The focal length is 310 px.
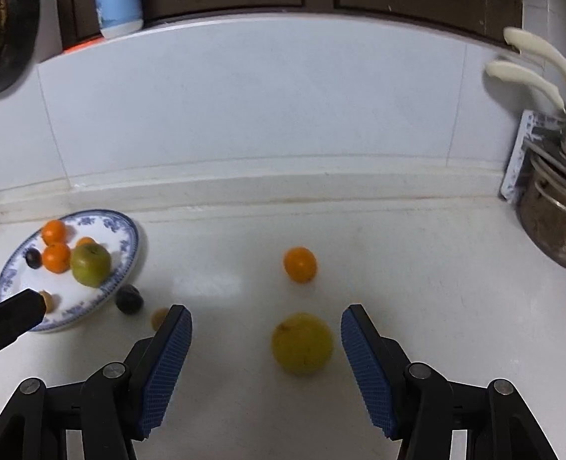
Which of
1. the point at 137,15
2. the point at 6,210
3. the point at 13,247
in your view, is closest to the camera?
the point at 137,15

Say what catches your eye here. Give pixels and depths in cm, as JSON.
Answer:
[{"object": "white desk", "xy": [436, 283], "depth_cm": 30.7}, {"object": "yellow fruit", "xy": [301, 344], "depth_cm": 20.9}]

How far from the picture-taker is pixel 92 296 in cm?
27.6

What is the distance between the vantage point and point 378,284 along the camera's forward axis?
309mm

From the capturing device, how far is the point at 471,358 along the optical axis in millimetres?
229

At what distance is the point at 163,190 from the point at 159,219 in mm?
42

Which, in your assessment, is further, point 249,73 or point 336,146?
point 336,146

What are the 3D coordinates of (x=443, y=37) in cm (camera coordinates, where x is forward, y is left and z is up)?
(30.7, -21.6, 25.3)

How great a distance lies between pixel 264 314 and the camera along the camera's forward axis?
28.1 cm

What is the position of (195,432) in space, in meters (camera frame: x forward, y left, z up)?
(0.187, 0.063, -0.153)

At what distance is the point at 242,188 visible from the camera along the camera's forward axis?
41.4cm

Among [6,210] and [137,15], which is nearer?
[137,15]

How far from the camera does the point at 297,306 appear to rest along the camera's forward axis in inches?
11.39

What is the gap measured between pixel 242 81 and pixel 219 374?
1.043 ft

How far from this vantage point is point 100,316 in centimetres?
26.7

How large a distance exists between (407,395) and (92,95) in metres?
0.439

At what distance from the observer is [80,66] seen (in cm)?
29.1

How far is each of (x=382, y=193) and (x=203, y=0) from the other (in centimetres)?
37.6
